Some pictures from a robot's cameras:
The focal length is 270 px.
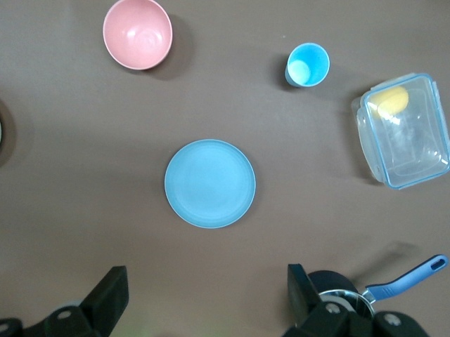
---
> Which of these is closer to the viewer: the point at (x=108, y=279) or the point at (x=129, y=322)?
The point at (x=108, y=279)
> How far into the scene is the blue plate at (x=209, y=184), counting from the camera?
0.621 metres
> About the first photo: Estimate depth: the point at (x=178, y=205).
0.620 metres
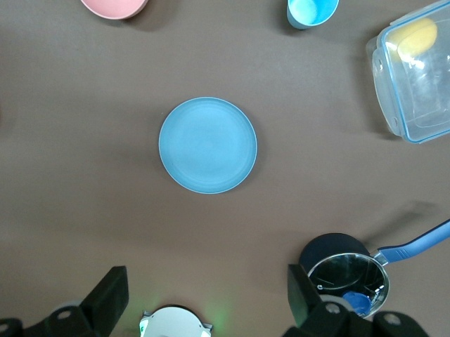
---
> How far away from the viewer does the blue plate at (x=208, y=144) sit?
0.572 metres
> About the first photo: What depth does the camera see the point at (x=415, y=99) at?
0.533 metres
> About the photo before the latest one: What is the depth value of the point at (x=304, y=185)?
0.622 metres
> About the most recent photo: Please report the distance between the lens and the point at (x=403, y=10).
0.486 metres
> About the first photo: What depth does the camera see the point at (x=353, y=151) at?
0.608 metres
